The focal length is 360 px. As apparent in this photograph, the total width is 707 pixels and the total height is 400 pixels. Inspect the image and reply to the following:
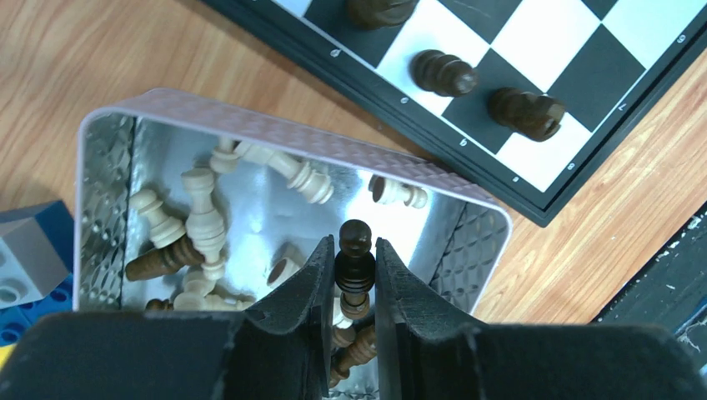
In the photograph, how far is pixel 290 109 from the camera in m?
0.173

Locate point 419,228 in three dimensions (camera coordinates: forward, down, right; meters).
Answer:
(0.205, 0.014, 0.034)

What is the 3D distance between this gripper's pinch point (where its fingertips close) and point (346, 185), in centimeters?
4.7

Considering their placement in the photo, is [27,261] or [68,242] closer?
[27,261]

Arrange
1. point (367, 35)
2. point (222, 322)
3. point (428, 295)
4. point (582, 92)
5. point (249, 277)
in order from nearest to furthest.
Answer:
point (222, 322) → point (428, 295) → point (367, 35) → point (582, 92) → point (249, 277)

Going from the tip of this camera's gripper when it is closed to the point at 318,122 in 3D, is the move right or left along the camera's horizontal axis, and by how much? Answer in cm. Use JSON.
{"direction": "left", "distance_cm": 1.9}

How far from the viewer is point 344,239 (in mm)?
124

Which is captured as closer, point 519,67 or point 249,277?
point 519,67

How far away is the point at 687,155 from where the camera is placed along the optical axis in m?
0.212

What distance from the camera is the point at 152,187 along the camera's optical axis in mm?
175

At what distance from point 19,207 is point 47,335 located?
19.9 centimetres

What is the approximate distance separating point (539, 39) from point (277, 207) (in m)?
0.145

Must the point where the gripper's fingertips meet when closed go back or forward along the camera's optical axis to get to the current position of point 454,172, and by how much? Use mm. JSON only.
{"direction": "forward", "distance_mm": 31}

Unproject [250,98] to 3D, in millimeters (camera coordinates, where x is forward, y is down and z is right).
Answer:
(169, -49, -51)

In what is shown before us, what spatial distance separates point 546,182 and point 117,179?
0.205 metres

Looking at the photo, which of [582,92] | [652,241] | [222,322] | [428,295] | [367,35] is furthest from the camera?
[652,241]

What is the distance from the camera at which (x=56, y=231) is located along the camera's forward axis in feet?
0.553

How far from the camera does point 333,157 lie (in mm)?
135

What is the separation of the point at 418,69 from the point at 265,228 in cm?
11.1

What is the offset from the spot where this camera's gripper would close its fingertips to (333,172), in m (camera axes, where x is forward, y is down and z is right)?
(0.034, -0.033, -0.012)

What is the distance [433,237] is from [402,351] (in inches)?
6.38

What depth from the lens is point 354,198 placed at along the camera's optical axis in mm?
192

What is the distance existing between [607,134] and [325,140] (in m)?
0.139

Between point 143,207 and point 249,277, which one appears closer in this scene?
point 143,207

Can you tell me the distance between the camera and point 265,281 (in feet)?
0.674

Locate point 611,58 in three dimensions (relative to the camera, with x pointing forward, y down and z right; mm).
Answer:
(161, -66, 114)

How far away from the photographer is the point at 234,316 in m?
0.035
